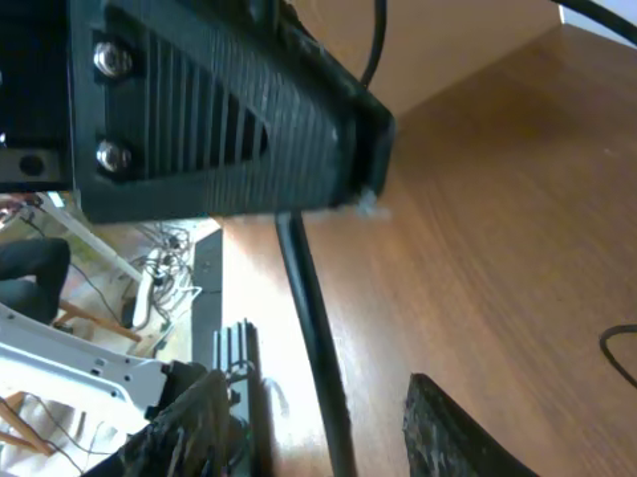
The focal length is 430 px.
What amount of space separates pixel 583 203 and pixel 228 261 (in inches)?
23.67

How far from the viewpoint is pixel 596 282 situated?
472 mm

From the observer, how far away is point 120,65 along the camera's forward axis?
9.2 cm

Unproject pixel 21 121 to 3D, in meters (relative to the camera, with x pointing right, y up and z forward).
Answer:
(-0.075, 0.030, 0.109)

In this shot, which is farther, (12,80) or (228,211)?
(12,80)

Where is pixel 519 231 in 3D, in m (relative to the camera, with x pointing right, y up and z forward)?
(0.266, 0.010, 0.566)

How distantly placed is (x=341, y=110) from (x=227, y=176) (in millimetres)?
27

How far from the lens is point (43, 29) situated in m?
0.102

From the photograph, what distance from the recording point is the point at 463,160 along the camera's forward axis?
0.709 m

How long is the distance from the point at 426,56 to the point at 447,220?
377mm

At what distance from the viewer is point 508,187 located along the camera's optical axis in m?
0.625

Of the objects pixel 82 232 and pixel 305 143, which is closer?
pixel 305 143

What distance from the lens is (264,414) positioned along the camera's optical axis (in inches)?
22.43

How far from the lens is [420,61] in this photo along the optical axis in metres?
0.833

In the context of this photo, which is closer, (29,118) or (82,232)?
(29,118)

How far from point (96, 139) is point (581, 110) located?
0.742m

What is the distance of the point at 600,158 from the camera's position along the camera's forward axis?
57.9cm
